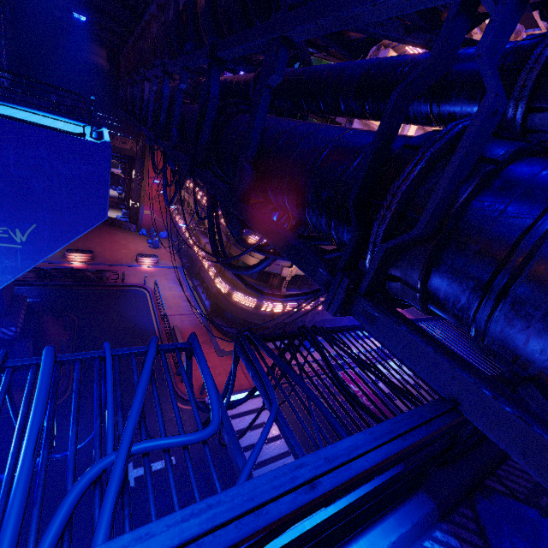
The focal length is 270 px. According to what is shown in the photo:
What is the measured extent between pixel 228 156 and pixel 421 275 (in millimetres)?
4197

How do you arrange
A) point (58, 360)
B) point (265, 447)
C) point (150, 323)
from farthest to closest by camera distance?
point (150, 323) > point (265, 447) > point (58, 360)

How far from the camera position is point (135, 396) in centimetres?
256

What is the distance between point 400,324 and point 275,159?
2759mm

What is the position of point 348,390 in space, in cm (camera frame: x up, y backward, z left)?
(-150, -351, -96)

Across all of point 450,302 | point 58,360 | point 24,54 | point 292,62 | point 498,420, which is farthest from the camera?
point 24,54

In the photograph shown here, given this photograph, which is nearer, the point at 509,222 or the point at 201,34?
the point at 509,222

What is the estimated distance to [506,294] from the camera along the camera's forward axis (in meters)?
1.60

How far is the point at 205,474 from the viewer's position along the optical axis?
45.1ft

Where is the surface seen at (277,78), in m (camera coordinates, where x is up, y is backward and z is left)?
(2.42, -3.38, -0.05)

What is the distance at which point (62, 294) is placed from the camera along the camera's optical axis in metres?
22.2

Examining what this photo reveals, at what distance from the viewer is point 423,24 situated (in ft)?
9.21

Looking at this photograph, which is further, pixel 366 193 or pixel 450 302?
pixel 366 193

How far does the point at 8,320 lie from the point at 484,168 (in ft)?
61.6

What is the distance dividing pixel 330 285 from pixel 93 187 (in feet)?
35.3

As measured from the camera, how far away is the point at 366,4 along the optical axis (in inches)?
85.0

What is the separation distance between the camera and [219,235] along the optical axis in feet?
25.4

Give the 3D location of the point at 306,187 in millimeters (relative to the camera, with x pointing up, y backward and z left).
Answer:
(991, -3125, -366)

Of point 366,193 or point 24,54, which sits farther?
point 24,54

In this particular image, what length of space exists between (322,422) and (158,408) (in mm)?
18833

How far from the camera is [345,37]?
4.00m

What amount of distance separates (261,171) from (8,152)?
9.39m

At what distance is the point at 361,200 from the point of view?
227 centimetres
